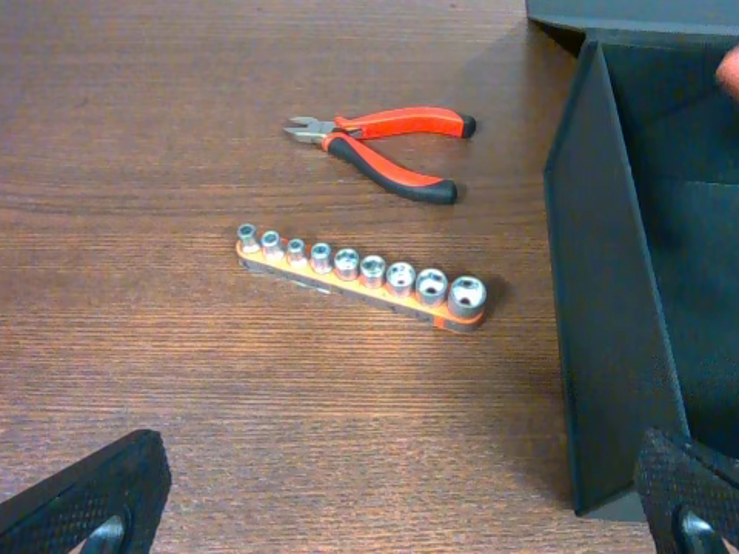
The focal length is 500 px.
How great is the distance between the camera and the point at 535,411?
204mm

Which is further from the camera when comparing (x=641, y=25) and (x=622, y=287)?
(x=641, y=25)

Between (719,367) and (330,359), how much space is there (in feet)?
0.565

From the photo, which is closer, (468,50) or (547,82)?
(547,82)

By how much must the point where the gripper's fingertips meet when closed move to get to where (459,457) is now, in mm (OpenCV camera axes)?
(30, 38, 101)

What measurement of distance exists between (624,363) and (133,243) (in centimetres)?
23.6

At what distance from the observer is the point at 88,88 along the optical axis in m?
0.340

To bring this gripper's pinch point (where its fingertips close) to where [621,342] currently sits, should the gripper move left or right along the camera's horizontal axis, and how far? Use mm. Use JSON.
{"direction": "right", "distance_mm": 76}

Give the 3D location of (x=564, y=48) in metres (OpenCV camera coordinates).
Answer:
(0.140, -0.164, 0.348)

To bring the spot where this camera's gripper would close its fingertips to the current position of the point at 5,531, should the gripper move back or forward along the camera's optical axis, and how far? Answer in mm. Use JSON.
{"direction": "back", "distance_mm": 33}

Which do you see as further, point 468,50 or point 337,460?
point 468,50

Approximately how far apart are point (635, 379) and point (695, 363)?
0.089 meters

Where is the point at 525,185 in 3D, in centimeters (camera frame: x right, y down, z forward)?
(8.8, -5.1, 27.5)

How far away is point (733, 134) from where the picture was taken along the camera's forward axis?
239 mm

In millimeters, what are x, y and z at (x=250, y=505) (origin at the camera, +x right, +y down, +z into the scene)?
(-45, 87, 192)

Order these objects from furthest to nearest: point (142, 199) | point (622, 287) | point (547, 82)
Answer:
point (547, 82) > point (142, 199) > point (622, 287)

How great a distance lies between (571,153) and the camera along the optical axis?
23.8cm

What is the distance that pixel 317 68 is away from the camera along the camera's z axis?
1.125 feet

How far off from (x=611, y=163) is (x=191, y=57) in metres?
0.296

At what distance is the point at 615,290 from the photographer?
166 millimetres

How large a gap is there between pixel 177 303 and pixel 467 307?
13.6 centimetres

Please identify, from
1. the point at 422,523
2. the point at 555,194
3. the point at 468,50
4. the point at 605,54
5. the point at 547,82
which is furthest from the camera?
the point at 468,50

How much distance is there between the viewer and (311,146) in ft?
0.984

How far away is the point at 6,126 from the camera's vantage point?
1.054ft

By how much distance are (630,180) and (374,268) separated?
111 millimetres

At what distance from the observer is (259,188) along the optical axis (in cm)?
28.3

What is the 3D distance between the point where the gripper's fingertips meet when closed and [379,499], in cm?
10.8
